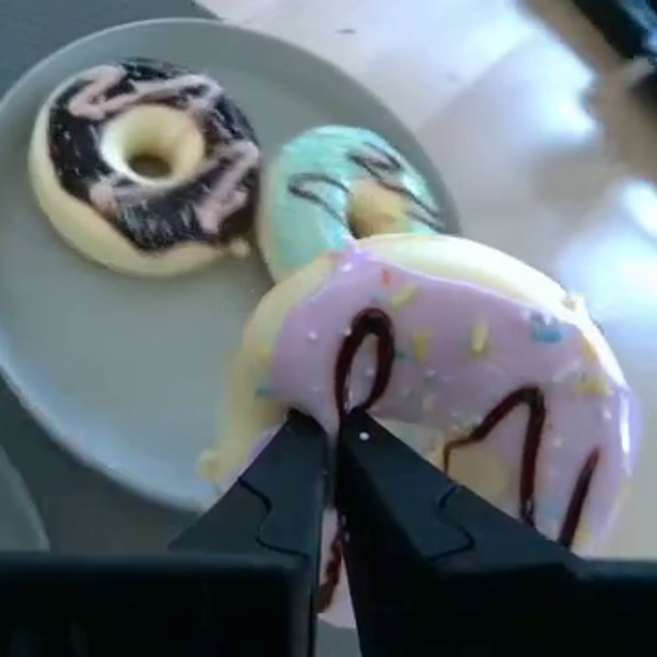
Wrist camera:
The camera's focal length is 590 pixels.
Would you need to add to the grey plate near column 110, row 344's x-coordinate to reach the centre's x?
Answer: yes
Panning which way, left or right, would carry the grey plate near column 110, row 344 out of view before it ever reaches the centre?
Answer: right
